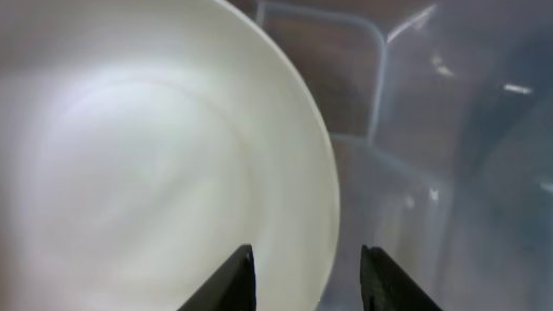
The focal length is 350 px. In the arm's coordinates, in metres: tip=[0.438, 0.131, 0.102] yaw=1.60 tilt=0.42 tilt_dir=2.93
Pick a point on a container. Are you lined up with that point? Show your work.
Container: at (448, 41)
Spot straight below the gripper: (302, 207)
Error right in the picture ≈ 0.090 m
Error up in the picture ≈ 0.089 m
Picture right, in the arm's axes = (cos(yaw), sin(yaw)) = (cos(1.60), sin(1.60)) = (-0.029, 1.000)
Picture up, in the arm's axes = (-sin(yaw), cos(yaw)) = (-1.000, -0.029)
Move = error right * picture right + error up * picture up = 0.090 * (-0.029, 1.000) + 0.089 * (-1.000, -0.029) = (-0.092, 0.087) m
New position = tip + move = (0.438, 0.131) + (-0.092, 0.087) = (0.346, 0.218) m
Length of the move = sqrt((-0.092)^2 + 0.087^2) = 0.127 m
Lined up (within 0.02 m)? 0.127 >= 0.02, so no
